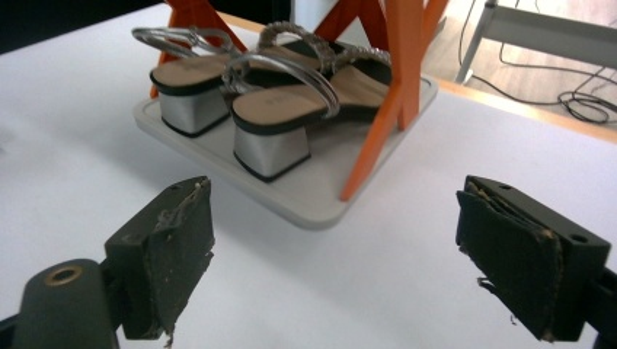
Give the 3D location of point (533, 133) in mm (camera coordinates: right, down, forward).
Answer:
(231, -42, 322)

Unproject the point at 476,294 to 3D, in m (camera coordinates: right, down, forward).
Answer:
(0.109, 0.078, 0.203)

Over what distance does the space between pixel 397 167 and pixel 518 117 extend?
169 mm

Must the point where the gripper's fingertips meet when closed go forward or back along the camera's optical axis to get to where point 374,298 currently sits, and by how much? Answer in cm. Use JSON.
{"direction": "forward", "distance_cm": 8.7}

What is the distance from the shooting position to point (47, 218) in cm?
23.7

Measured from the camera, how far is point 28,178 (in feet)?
0.868

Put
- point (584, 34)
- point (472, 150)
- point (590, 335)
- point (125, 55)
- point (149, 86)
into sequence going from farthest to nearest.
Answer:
point (584, 34)
point (125, 55)
point (149, 86)
point (472, 150)
point (590, 335)

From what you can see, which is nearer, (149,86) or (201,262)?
(201,262)

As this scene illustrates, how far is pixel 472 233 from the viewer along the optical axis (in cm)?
9.0

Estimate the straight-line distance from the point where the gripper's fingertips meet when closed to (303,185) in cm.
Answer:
13.9

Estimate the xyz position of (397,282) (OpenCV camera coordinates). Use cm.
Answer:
(5.9, 7.2, 20.7)

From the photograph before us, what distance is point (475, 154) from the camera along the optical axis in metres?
0.296

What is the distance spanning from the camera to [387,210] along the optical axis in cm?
24.9

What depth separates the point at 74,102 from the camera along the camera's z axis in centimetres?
34.3

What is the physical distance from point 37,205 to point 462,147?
367 mm

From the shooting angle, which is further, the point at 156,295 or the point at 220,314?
the point at 220,314

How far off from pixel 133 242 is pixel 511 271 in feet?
0.282

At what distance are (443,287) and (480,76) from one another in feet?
6.010

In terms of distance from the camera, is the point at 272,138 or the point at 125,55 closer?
the point at 272,138

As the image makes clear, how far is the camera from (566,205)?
0.837 feet

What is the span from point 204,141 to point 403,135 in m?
0.187

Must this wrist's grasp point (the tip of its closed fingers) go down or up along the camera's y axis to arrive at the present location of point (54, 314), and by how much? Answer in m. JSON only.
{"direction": "down", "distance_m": 0.016}

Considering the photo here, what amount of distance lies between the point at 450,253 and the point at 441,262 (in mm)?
11

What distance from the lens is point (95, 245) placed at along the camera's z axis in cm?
22.2

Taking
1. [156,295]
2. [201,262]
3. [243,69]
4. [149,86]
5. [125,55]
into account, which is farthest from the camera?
[125,55]

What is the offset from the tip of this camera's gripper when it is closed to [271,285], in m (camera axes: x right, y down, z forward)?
(-0.032, 0.066, 0.092)

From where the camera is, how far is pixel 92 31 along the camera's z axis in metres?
0.473
